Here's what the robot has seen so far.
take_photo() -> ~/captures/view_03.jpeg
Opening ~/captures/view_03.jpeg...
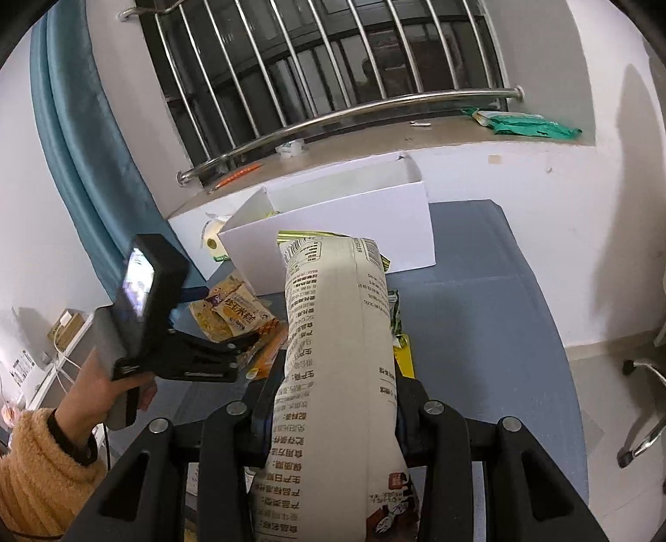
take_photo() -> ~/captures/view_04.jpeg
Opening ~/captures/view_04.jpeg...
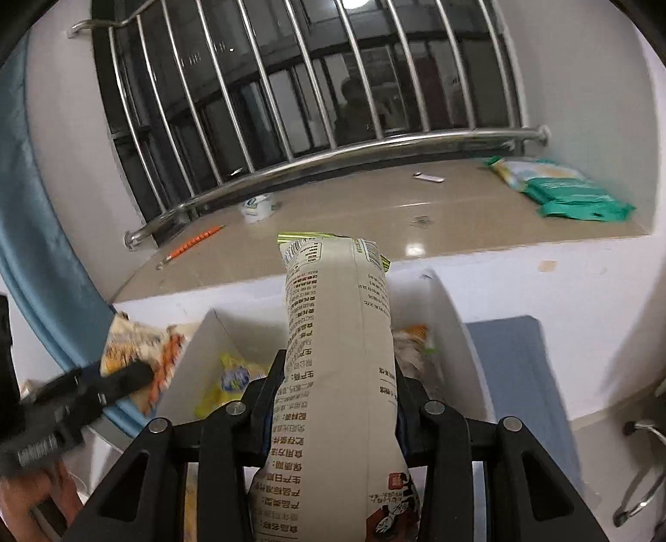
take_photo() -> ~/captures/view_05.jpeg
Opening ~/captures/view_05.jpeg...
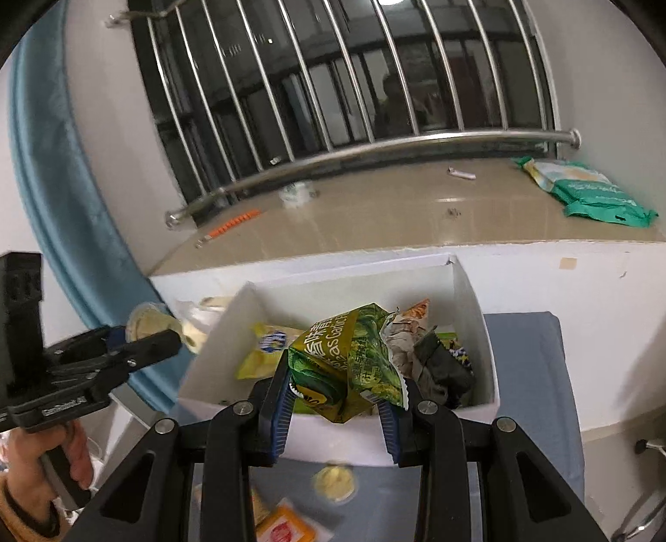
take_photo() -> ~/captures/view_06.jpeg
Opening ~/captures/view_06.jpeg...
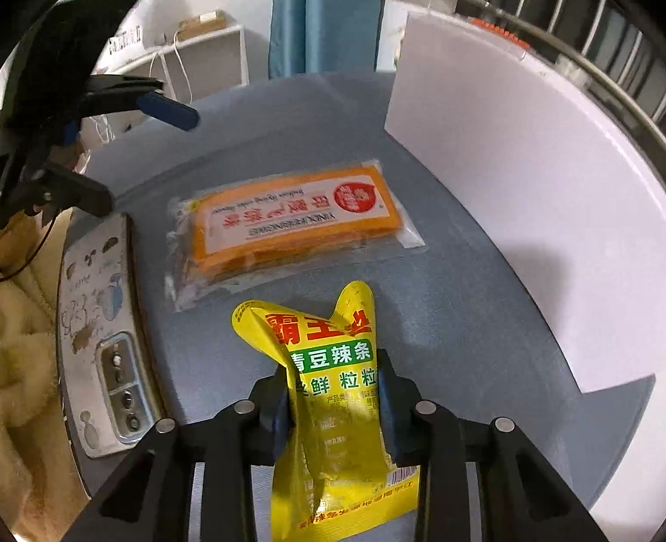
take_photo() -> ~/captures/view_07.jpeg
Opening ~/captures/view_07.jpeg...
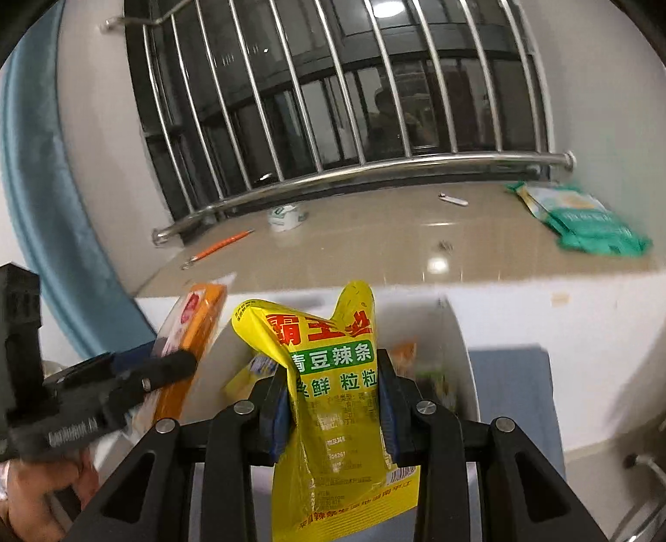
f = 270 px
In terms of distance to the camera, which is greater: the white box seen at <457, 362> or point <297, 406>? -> I think the white box seen at <457, 362>.
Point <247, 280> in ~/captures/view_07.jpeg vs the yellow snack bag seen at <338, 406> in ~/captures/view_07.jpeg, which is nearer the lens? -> Looks like the yellow snack bag seen at <338, 406> in ~/captures/view_07.jpeg.
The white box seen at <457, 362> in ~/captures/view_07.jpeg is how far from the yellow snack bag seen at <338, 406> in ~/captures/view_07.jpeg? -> It comes to 18.5 cm.
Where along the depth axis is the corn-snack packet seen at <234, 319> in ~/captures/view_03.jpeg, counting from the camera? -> Somewhere near 30.6 cm.
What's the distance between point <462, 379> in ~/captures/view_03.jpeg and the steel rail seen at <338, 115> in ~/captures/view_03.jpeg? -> roughly 88.6 cm
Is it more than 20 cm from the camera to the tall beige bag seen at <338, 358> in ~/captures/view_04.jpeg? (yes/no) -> no
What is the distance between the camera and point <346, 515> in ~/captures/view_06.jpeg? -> Its depth is about 7.9 cm.
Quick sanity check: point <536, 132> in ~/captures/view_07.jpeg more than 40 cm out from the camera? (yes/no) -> yes
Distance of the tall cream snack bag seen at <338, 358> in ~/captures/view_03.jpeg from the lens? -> Maybe 8.1 cm.
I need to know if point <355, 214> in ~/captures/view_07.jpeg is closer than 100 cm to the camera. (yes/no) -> yes
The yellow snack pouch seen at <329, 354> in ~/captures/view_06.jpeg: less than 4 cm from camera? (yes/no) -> no
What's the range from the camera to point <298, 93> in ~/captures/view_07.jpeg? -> The depth is 60.1 cm.
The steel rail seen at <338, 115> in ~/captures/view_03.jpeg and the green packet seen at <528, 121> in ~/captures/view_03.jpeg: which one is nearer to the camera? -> Should be the green packet.
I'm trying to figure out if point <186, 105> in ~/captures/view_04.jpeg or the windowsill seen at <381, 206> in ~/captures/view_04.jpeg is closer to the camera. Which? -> The windowsill seen at <381, 206> in ~/captures/view_04.jpeg, by the look of it.
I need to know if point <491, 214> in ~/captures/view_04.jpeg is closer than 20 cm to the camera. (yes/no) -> no
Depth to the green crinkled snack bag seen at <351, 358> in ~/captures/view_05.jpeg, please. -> The green crinkled snack bag seen at <351, 358> in ~/captures/view_05.jpeg sits about 9.0 cm away.
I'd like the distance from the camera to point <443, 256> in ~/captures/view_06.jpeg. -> The depth is 15.4 cm.
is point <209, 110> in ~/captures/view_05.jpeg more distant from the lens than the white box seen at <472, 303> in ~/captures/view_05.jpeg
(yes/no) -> yes
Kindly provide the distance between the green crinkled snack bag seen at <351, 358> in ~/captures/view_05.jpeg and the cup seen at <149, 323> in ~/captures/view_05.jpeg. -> They're about 16.7 cm apart.
